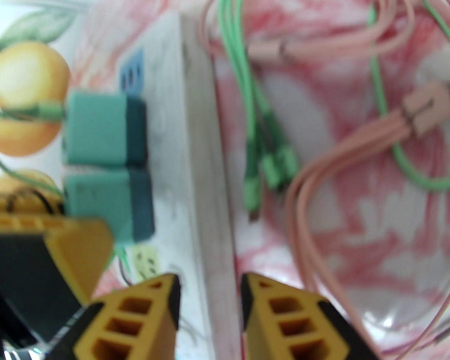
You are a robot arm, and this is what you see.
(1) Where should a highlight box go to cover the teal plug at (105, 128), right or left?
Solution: Left
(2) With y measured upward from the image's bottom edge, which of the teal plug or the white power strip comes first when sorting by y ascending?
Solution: The teal plug
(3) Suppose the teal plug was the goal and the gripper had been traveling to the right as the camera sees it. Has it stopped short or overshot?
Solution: Overshot
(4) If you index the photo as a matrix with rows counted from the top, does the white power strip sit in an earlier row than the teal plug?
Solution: Yes
